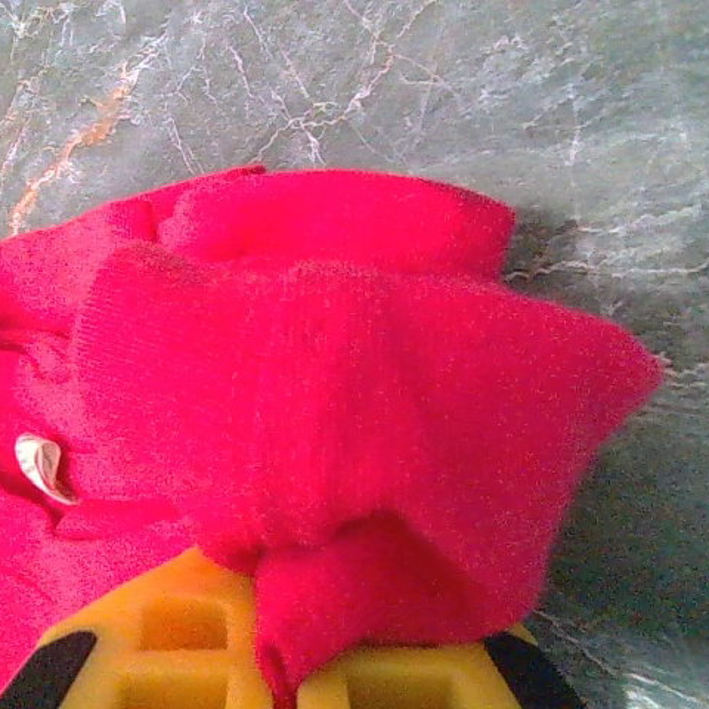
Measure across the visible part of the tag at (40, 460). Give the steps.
Physical size ≈ 1.7 cm
Edges: (31, 434), (54, 498)
Size in the image = √((54 - 31)² + (498 - 434)²) = 68 px
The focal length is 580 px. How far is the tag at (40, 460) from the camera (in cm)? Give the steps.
Distance from the camera = focal length · physical size / size in the image = 580 · 1.7 / 68 = 14.5 cm
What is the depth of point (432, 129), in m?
0.099
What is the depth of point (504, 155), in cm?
9.2
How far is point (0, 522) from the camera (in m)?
0.152
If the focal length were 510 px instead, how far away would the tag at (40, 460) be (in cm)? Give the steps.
Distance from the camera = focal length · physical size / size in the image = 510 · 1.7 / 68 = 12.8 cm
